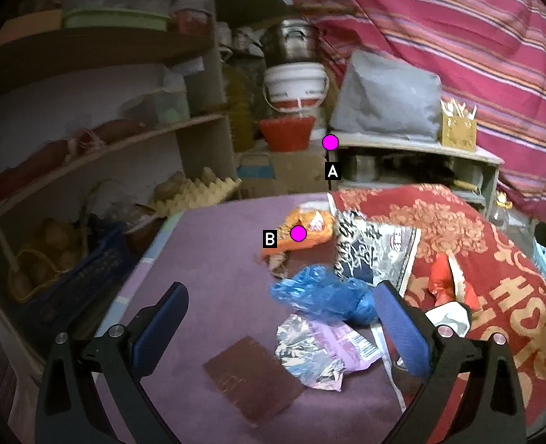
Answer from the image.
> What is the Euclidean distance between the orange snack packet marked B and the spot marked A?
65 centimetres
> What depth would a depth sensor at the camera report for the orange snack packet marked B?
26 centimetres
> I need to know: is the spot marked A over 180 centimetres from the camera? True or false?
False
